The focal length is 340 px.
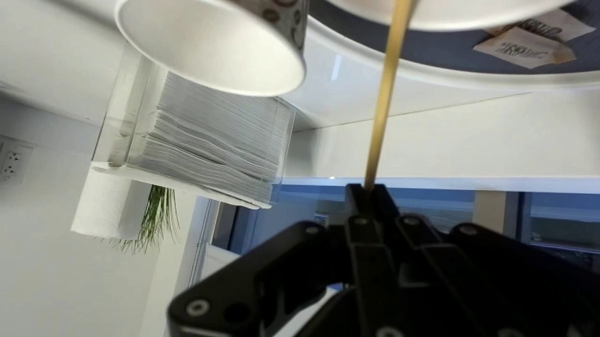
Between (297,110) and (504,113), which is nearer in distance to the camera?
(504,113)

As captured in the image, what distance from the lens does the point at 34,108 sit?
105.3 centimetres

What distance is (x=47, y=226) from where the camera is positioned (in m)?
1.077

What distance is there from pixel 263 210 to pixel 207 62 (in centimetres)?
110.5

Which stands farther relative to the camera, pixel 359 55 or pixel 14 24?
pixel 14 24

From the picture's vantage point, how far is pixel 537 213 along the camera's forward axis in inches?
23.44

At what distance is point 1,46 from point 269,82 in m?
0.630

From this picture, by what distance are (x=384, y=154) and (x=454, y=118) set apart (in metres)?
0.126

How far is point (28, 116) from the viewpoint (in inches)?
41.02

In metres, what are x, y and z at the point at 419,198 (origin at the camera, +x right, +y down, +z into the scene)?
(0.264, 0.065, 0.779)

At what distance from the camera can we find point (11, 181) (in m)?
1.023

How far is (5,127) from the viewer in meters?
1.010

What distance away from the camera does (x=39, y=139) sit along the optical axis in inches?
41.76

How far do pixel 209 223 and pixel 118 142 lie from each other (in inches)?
31.70

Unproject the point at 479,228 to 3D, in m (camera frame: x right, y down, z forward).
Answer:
(0.062, 0.021, 0.121)

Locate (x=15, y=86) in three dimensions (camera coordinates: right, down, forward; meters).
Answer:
(-0.688, -0.201, 0.826)

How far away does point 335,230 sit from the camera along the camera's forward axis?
12.9 centimetres

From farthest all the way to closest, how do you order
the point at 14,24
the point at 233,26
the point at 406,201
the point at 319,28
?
the point at 406,201, the point at 14,24, the point at 319,28, the point at 233,26

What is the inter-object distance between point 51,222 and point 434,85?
3.894 feet

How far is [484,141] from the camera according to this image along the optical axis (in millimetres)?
445

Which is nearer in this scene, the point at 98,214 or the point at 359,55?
the point at 359,55

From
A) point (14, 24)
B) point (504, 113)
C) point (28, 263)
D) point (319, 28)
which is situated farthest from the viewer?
point (28, 263)

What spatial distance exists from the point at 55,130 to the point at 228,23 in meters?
1.161
